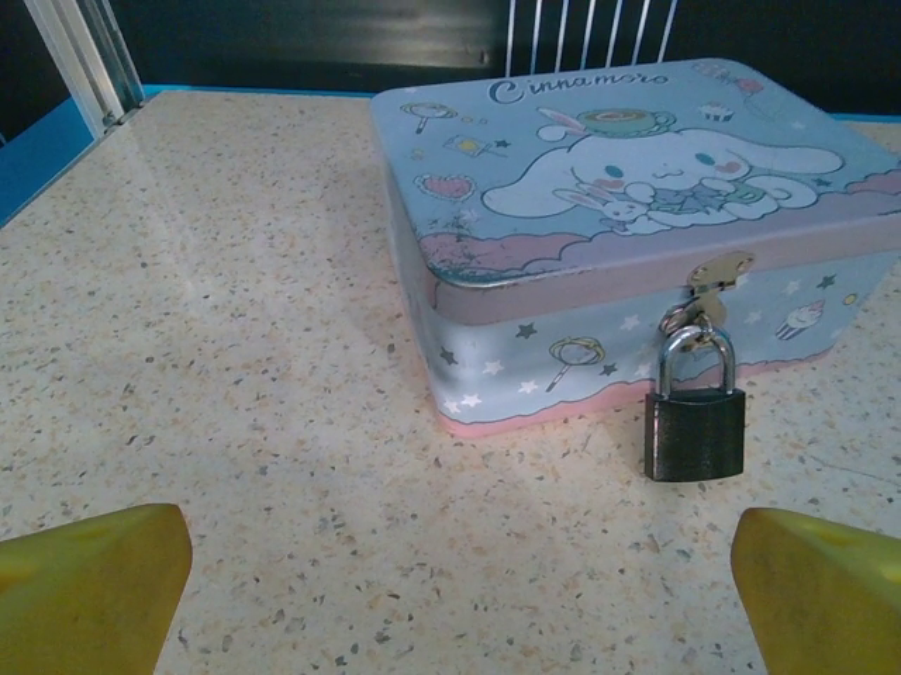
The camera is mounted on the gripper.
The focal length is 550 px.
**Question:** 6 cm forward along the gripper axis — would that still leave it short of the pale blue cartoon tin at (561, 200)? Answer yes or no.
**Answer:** Yes

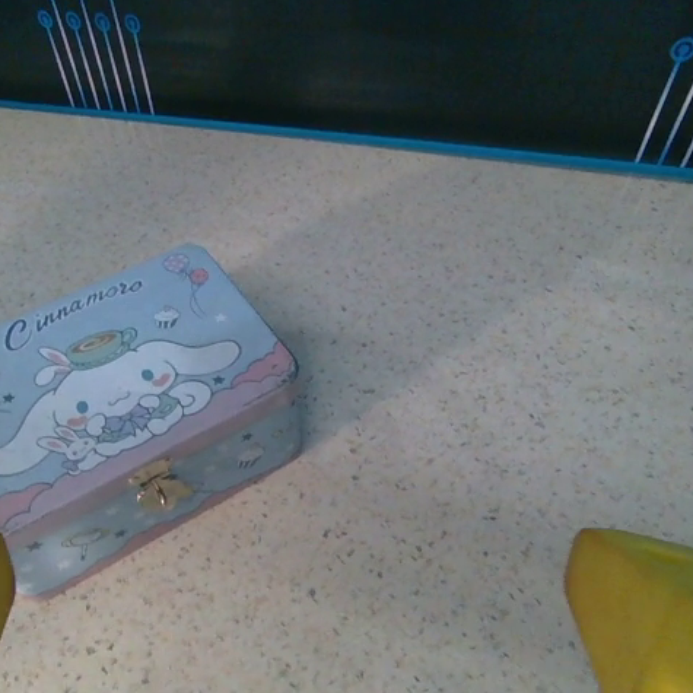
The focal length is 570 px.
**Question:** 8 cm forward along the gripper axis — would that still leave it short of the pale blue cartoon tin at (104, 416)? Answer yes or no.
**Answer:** Yes

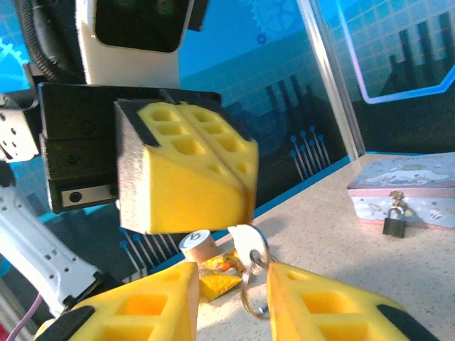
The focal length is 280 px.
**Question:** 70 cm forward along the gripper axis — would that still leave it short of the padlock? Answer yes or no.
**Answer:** No

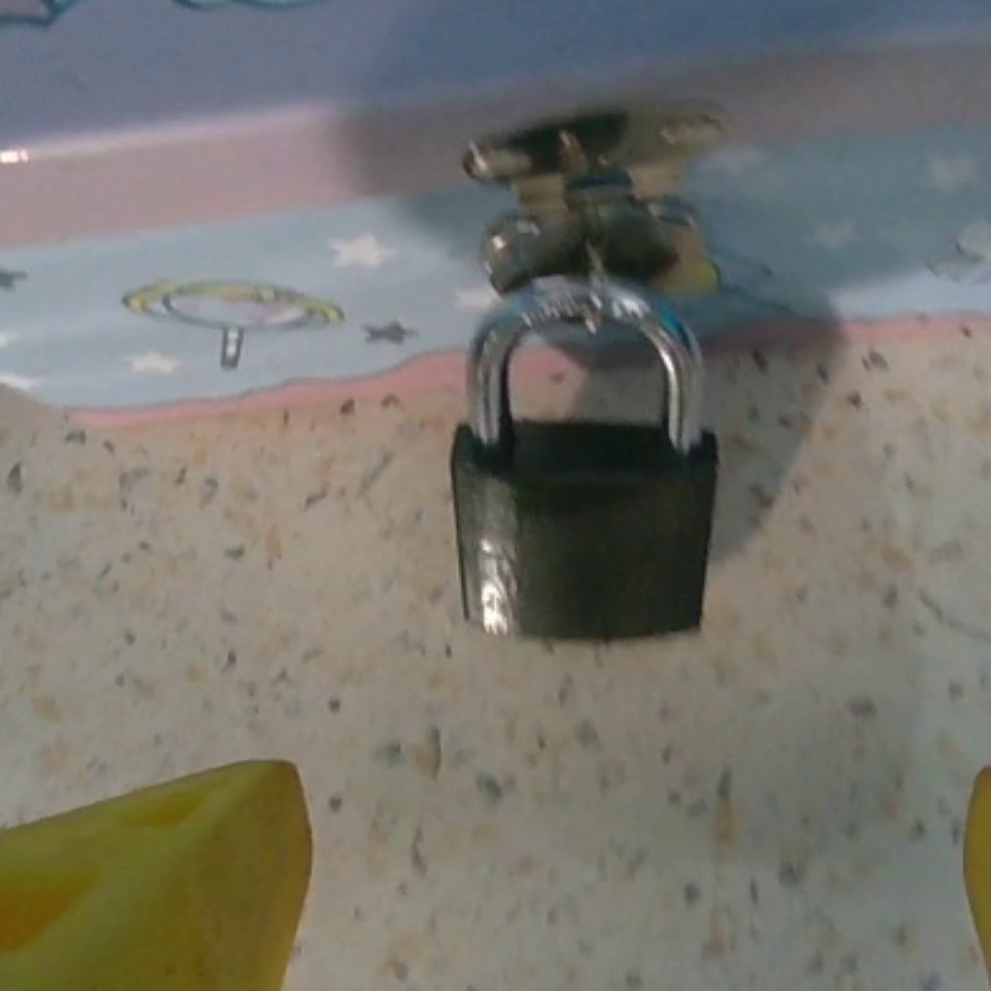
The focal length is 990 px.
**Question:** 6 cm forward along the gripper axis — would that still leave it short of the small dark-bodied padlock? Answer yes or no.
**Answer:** No

